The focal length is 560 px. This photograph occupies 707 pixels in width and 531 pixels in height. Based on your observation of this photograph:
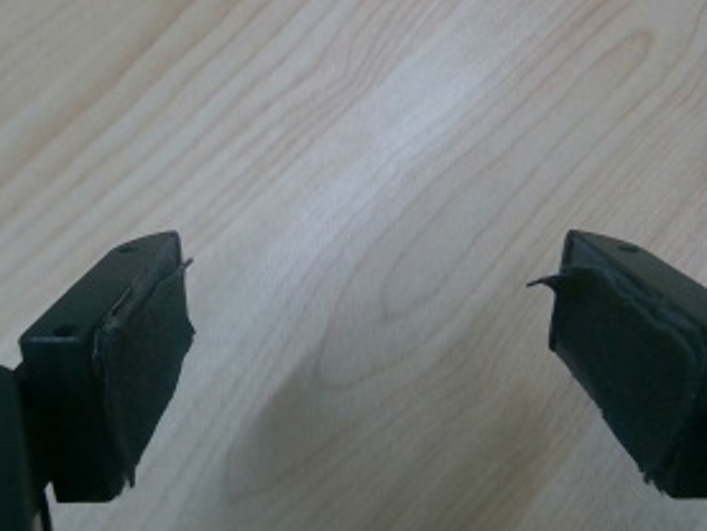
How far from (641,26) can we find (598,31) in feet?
0.037

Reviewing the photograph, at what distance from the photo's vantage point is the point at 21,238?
0.148 m

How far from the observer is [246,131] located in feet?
0.506

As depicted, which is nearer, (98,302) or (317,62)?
(98,302)

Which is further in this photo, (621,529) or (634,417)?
(621,529)

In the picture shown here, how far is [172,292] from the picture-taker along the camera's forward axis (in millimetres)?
95

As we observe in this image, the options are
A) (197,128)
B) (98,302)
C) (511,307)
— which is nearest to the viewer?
(98,302)

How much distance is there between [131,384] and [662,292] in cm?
7.5

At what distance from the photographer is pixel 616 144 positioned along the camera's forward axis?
0.139 meters

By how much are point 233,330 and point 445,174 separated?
0.065 meters

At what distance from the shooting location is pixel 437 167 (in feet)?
0.467

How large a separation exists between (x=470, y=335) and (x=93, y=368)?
8.0cm

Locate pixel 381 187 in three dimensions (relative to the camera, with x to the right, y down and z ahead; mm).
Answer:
(7, -20, 142)

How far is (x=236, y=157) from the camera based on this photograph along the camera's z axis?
15.1cm

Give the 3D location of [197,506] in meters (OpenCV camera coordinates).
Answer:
(-0.033, 0.051, 0.114)

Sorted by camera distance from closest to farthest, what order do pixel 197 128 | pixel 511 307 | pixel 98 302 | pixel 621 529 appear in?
pixel 98 302, pixel 621 529, pixel 511 307, pixel 197 128

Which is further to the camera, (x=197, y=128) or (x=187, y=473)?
(x=197, y=128)

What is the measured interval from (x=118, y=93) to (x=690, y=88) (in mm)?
159

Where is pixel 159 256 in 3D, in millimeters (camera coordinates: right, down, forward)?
(-33, -2, 92)

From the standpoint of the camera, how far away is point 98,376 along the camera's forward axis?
0.227ft

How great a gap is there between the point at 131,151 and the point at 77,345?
0.338 feet

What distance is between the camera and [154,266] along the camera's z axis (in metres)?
0.089

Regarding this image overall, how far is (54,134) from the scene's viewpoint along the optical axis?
16.2cm
